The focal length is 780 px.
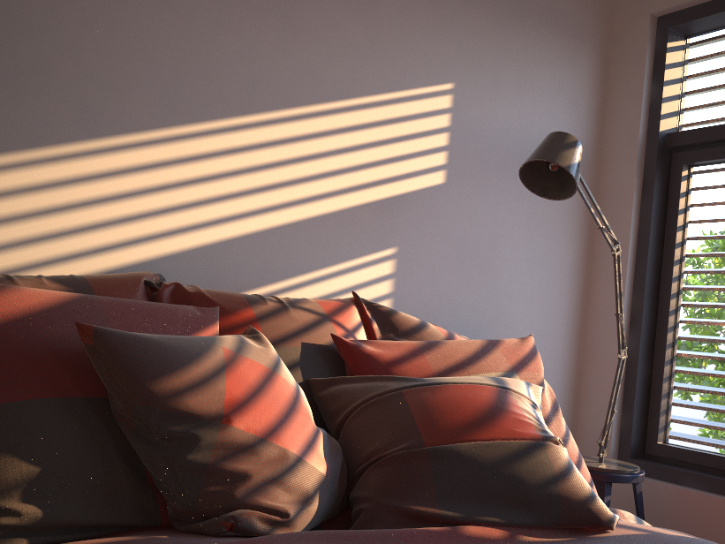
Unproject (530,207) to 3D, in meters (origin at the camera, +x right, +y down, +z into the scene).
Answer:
(0.69, -0.27, 3.21)

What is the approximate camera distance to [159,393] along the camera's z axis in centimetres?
150

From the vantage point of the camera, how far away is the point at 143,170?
2.32 m

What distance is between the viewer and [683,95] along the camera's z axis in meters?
3.36

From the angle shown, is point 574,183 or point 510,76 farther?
point 510,76

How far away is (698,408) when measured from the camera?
122 inches

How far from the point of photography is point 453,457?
1.65 metres

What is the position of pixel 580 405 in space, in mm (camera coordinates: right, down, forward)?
(963, 589, 3383)

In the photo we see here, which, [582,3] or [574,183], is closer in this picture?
[574,183]

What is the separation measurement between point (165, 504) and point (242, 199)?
1.18 metres

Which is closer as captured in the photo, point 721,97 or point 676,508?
point 676,508

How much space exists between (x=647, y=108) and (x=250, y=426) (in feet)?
8.22

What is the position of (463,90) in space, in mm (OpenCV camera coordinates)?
(382, -684, 3006)

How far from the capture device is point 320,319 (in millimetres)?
2283

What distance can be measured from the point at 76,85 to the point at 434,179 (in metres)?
1.27

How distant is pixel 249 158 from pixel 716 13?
6.54 feet

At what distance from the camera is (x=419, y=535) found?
1492mm

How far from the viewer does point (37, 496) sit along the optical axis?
1392mm

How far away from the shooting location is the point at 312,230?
2632mm

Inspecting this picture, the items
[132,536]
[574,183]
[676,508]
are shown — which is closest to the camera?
[132,536]

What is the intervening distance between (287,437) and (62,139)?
113cm

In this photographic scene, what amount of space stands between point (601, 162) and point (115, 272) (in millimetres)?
2182

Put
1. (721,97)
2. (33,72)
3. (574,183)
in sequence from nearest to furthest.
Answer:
(33,72) → (574,183) → (721,97)
